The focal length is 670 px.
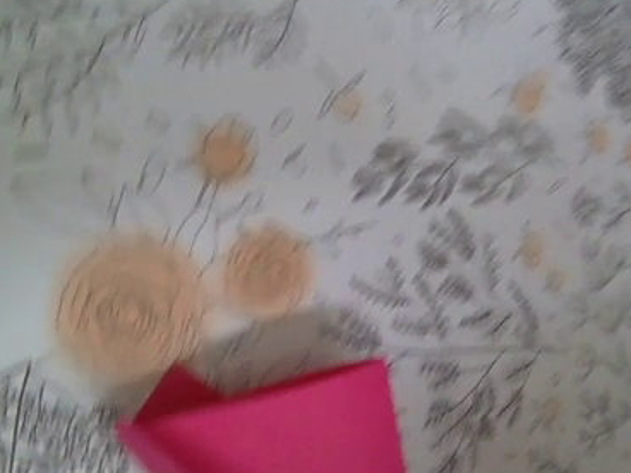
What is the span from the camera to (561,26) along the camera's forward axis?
0.959 feet

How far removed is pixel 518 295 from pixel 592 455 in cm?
8.4

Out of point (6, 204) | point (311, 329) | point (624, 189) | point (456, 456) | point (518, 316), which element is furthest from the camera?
point (624, 189)

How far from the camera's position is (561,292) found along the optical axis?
0.276m

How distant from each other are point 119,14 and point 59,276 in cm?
7.5

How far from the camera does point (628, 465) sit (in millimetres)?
289

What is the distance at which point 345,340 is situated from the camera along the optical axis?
0.220m

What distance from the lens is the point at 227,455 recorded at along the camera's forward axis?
0.587 feet

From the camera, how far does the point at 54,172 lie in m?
0.182

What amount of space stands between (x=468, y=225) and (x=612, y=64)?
0.407 feet

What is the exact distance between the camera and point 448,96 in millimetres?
255

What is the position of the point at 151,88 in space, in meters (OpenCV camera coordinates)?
(-0.046, -0.041, 0.198)

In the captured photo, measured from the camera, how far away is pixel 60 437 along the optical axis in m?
0.174

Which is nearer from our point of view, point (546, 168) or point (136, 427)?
point (136, 427)

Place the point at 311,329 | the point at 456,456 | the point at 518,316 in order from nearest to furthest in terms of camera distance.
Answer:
the point at 311,329 < the point at 456,456 < the point at 518,316

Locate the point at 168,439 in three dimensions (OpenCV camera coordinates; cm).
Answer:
(-3.8, 5.4, 17.5)

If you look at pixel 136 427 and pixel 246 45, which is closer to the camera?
pixel 136 427

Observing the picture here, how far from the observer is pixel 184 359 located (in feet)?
0.632

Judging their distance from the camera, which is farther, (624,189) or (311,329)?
(624,189)

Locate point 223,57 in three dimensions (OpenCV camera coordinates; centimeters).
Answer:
(-2.7, -5.3, 21.0)

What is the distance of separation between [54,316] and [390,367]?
10.9 centimetres

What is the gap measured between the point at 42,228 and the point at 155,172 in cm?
3.4

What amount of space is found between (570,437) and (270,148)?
0.576 ft
